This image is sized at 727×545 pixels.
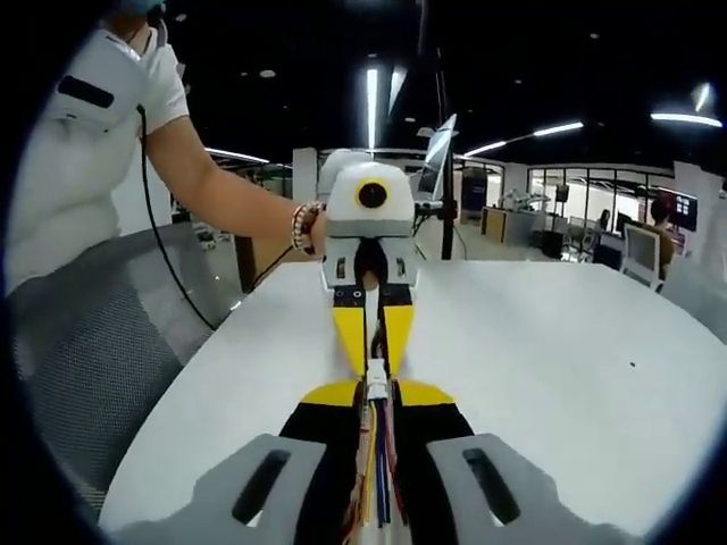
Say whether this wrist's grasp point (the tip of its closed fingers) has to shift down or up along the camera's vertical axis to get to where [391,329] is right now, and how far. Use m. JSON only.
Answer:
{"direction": "up", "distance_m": 0.021}

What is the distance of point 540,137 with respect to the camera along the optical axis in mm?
3705

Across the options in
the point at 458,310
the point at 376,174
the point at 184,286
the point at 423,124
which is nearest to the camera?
the point at 376,174

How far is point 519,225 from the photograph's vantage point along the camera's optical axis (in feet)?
14.060

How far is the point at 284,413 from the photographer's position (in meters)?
0.177

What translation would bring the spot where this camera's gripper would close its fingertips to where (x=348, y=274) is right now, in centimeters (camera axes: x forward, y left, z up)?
(6.3, 3.1, 5.7)

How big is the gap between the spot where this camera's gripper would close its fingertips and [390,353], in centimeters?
1.5

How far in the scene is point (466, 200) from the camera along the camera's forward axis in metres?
5.389

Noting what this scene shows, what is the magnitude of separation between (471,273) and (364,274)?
15.63 inches

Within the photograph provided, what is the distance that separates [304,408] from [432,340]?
0.235 metres

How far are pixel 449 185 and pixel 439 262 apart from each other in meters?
0.266

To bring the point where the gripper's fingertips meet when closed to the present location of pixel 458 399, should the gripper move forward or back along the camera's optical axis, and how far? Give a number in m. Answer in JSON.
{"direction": "forward", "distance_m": 0.068}

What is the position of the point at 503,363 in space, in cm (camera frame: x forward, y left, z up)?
(23.5, -15.2, -10.1)

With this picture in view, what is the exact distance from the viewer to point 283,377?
0.729ft

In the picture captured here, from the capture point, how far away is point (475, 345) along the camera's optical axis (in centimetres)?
27.4

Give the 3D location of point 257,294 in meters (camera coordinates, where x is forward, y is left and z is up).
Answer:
(0.416, 0.218, -0.034)

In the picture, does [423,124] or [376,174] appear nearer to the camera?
[376,174]

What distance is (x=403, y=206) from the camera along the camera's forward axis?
19.5 centimetres

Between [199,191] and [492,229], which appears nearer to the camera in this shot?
[199,191]

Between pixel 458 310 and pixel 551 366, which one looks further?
pixel 458 310

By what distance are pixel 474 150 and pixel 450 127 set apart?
5.880 m

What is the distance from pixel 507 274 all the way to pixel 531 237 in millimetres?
4968

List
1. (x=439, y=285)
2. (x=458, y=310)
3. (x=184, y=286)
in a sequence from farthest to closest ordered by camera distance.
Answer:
(x=439, y=285)
(x=458, y=310)
(x=184, y=286)

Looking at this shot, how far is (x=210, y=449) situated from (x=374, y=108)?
4748 mm

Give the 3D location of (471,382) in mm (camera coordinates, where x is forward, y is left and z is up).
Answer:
(215, -102, -108)

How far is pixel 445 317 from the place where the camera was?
0.345 m

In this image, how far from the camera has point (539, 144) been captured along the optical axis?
405.8cm
